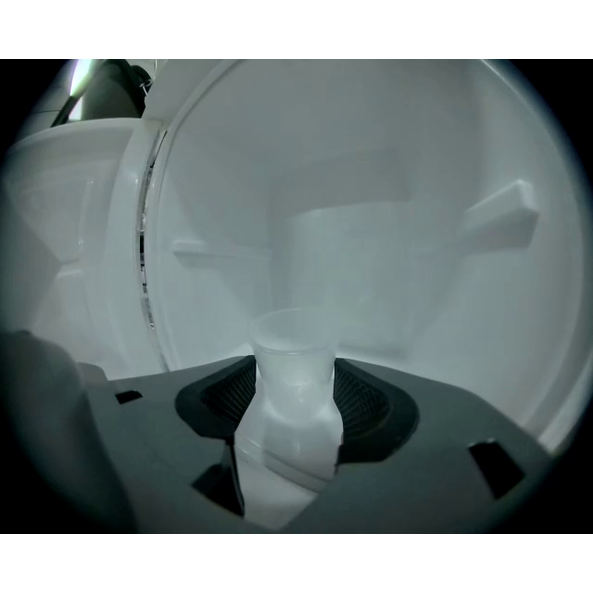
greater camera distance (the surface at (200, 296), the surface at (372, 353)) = the surface at (372, 353)
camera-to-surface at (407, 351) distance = 14.5 centimeters
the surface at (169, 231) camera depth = 10.3 centimeters
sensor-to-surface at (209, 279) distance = 14.9 centimeters
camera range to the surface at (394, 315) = 15.0 centimeters
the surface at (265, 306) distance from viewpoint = 23.0 centimeters
